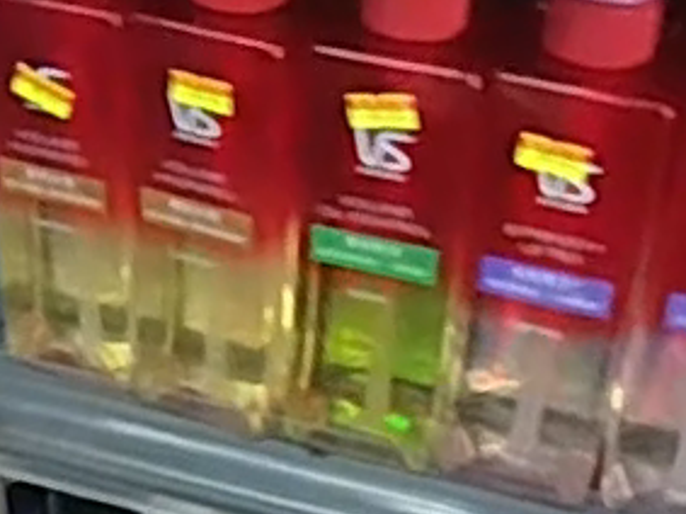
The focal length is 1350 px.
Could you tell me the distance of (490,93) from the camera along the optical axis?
0.438 metres

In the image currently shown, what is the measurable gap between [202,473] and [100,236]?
0.119m

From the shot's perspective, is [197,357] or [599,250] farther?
[197,357]

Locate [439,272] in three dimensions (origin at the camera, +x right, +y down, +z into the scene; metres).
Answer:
(0.034, 0.005, 0.479)

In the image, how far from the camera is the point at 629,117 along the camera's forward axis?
43.1 cm

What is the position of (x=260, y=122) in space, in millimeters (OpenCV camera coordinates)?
(-29, -46, 463)

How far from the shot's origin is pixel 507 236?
466 millimetres

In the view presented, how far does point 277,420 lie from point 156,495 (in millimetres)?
81

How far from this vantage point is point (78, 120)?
481mm

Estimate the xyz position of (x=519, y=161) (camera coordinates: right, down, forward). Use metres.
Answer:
(0.058, -0.032, 0.448)

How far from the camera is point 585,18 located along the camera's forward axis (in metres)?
0.446

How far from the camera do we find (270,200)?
478mm

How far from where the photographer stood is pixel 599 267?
46.1 centimetres

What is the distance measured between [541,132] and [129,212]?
154 mm

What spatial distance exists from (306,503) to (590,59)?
0.225 metres

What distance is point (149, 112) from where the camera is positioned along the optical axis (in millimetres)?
470

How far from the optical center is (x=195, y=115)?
18.33 inches

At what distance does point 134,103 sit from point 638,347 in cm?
19.3

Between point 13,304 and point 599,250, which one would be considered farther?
point 13,304

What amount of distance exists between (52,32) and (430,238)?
151 mm
